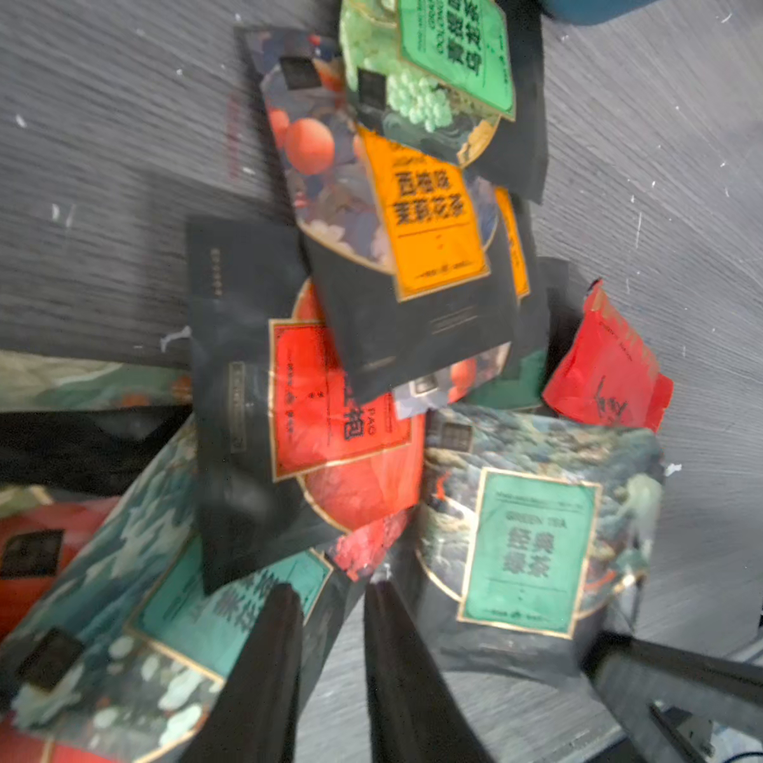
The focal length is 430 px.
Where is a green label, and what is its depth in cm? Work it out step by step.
Pixel: (537, 515)
Endpoints: (517, 628), (541, 478)
Span in pixels = √((541 − 517)² + (628 − 478)²) = 152 px
True span ≈ 4.5 cm
Distance from the camera = focal length × true span ÷ span in pixels = 430 × 4.5 ÷ 152 = 12.7 cm
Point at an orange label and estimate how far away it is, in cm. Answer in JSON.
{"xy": [423, 197], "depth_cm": 11.7}
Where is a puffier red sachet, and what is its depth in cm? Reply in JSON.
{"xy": [609, 388], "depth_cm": 19.6}
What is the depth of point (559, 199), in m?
0.180
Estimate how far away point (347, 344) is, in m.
0.103
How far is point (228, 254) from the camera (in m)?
0.095
